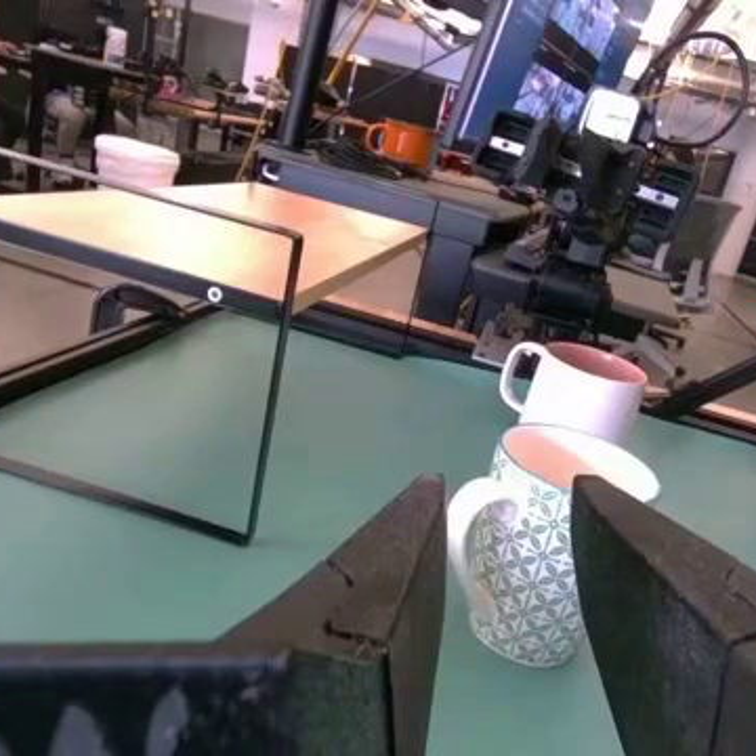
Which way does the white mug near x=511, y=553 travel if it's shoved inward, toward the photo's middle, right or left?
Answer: left
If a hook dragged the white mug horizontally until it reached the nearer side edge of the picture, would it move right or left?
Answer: right
